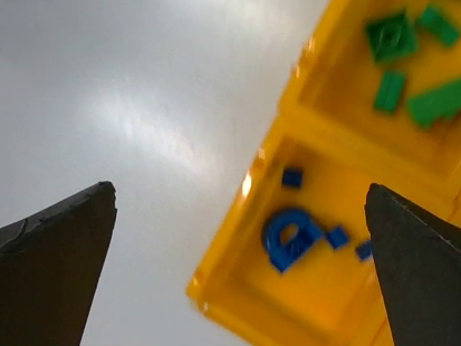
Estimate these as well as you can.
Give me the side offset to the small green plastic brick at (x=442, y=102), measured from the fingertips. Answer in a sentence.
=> It comes to 5.1 inches to the right.
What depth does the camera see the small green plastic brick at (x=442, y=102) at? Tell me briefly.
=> About 11.4 inches from the camera.
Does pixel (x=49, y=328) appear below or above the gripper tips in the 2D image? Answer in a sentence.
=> In the 2D image, pixel (x=49, y=328) is below the gripper tips.
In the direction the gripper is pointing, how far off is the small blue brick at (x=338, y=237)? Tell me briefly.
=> Roughly 3.1 inches.
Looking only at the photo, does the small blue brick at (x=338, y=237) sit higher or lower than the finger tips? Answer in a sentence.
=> In the photo, the small blue brick at (x=338, y=237) appears lower than the finger tips.
